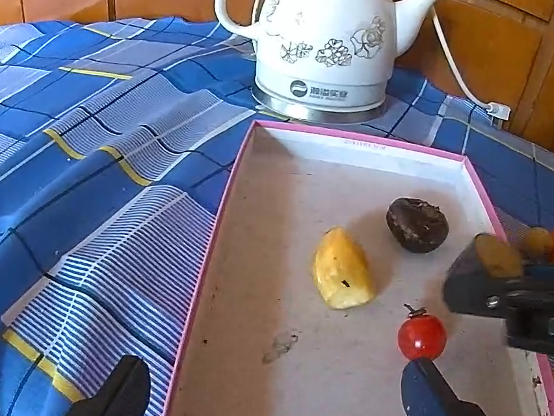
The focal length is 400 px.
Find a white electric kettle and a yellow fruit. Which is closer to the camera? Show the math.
White electric kettle: pixel (329, 31), depth ≈ 32.7 cm
Yellow fruit: pixel (341, 275), depth ≈ 21.3 cm
Comparison: 21.3 < 32.7
Closer: yellow fruit
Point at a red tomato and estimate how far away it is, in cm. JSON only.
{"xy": [420, 337], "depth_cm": 18.9}
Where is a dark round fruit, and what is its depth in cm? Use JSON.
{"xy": [416, 222], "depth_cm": 25.0}
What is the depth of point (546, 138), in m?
0.453
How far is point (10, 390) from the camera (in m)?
0.172
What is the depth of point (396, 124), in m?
0.408
